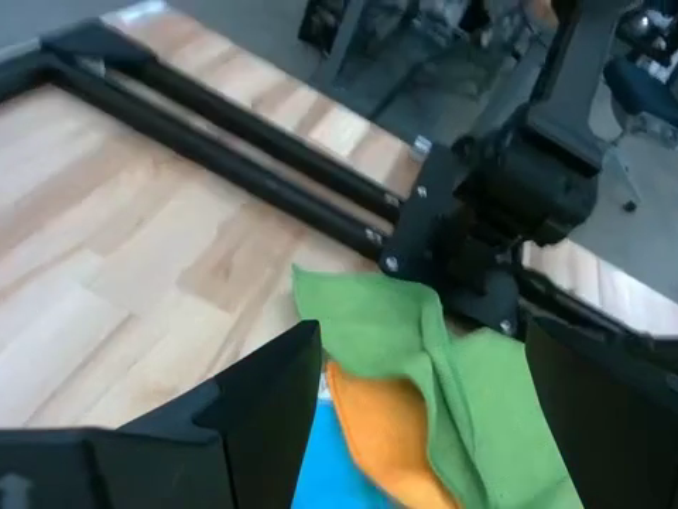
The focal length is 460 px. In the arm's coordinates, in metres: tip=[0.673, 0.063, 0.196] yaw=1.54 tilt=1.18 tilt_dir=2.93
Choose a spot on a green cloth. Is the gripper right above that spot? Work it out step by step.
Green cloth: at (496, 464)
Spot straight below the gripper: below the picture
Error right in the picture: about 0.128 m
Error up in the picture: about 0.043 m
Picture right, in the arm's axes = (cos(yaw), sin(yaw)) = (cos(1.54), sin(1.54)) = (0.031, 1.000)
Picture up, in the arm's axes = (-sin(yaw), cos(yaw)) = (-1.000, 0.031)
Move = error right * picture right + error up * picture up = 0.128 * (0.031, 1.000) + 0.043 * (-1.000, 0.031) = (-0.039, 0.129) m
Goal = tip + move = (0.673, 0.063) + (-0.039, 0.129) = (0.634, 0.192) m
Distance to move = sqrt((-0.039)^2 + 0.129^2) = 0.135 m
Lined up (within 0.02 m)? 0.135 >= 0.02, so no
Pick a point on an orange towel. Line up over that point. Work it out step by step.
Orange towel: at (380, 405)
Spot straight below the gripper: below the picture
Error right in the picture: about 0.062 m
Error up in the picture: about 0.077 m
Picture right, in the arm's axes = (cos(yaw), sin(yaw)) = (cos(1.54), sin(1.54)) = (0.031, 1.000)
Picture up, in the arm's axes = (-sin(yaw), cos(yaw)) = (-1.000, 0.031)
Move = error right * picture right + error up * picture up = 0.062 * (0.031, 1.000) + 0.077 * (-1.000, 0.031) = (-0.075, 0.064) m
Goal = tip + move = (0.673, 0.063) + (-0.075, 0.064) = (0.598, 0.127) m
Distance to move = sqrt((-0.075)^2 + 0.064^2) = 0.099 m
Already lined up (within 0.02 m)? 0.099 >= 0.02, so no
